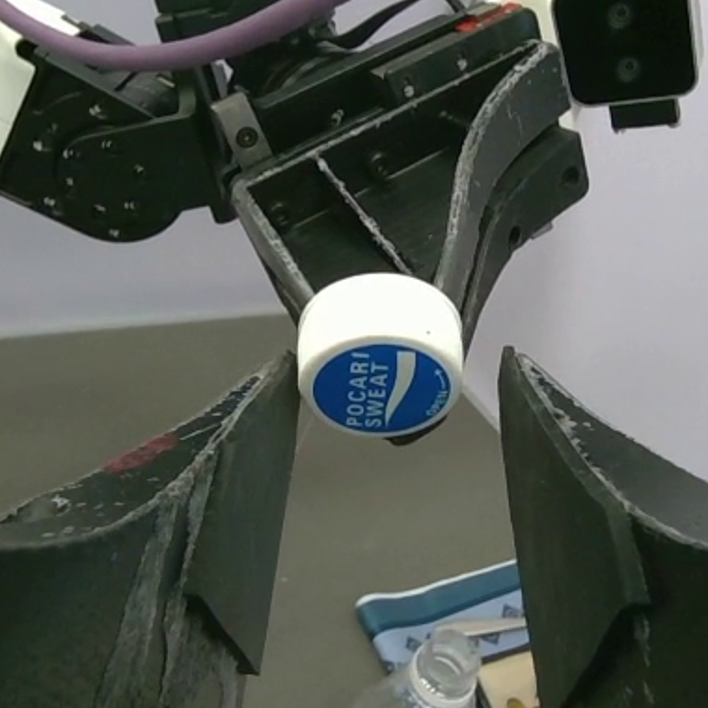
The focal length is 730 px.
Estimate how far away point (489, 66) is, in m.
0.207
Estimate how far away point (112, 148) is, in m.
0.258
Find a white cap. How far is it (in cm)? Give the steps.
Location: (377, 332)
Endpoints: (299, 355), (462, 355)
Size in pixels = 462 - 299 = 163 px
Actual size ≈ 2.9 cm
Depth = focal length * actual size / size in pixels = 730 * 2.9 / 163 = 13.0 cm
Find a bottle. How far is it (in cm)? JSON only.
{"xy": [440, 677], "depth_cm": 33.3}
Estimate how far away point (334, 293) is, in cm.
13.2
